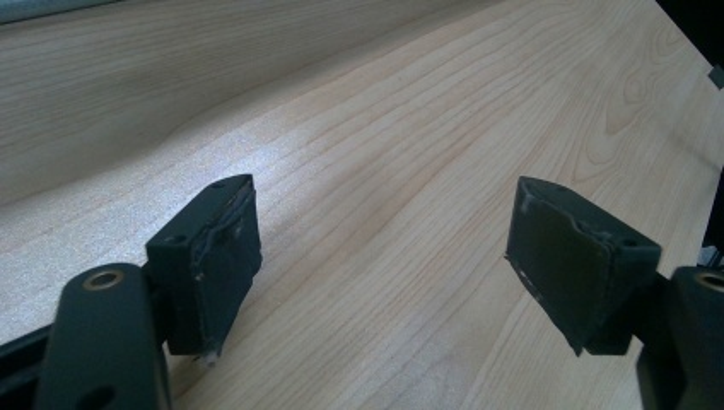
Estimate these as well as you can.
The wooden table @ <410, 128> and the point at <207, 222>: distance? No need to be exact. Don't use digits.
twelve centimetres

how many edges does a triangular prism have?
nine

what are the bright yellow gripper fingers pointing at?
the fingers are black, not yellow, and they're over a bare patch of wood-grain surface

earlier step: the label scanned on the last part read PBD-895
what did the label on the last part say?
PBD-895

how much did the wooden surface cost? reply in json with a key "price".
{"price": "can't tell from the photo"}

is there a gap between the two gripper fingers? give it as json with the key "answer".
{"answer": "yes"}

